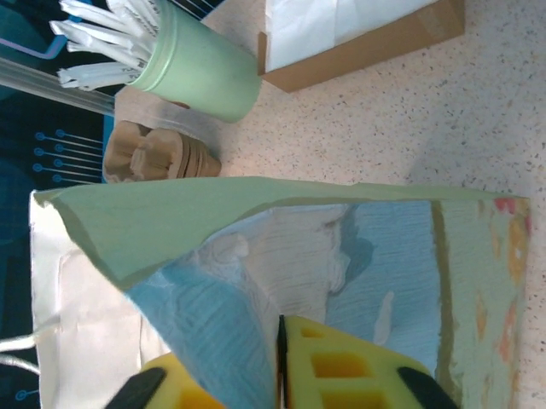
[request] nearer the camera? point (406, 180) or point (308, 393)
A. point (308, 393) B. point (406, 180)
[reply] A
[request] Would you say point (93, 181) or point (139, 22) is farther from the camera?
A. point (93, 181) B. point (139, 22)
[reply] A
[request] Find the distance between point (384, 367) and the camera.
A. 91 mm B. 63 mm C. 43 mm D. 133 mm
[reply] B
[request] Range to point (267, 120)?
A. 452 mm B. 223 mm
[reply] A
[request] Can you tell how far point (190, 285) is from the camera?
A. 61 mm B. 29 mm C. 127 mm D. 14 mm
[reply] A
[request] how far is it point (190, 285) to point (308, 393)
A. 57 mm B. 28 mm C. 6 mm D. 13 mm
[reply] B
